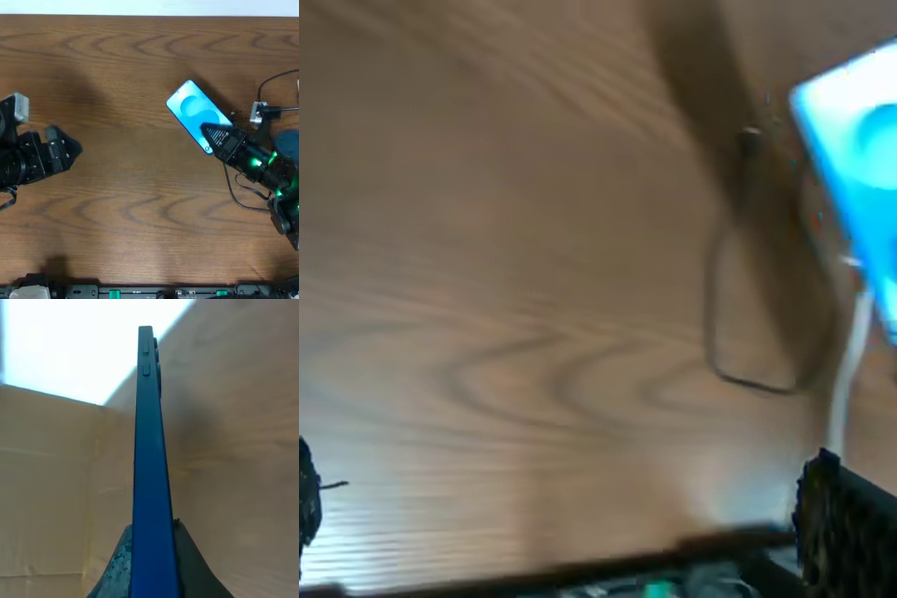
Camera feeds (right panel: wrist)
### What's the horizontal offset of the phone @ (889,184) from the tool tip in this view? Reply in plain English.
That's 0.172 m to the right.

### Would the hand remain short of the phone @ (889,184) following a 0.1 m forward move along its axis?
yes

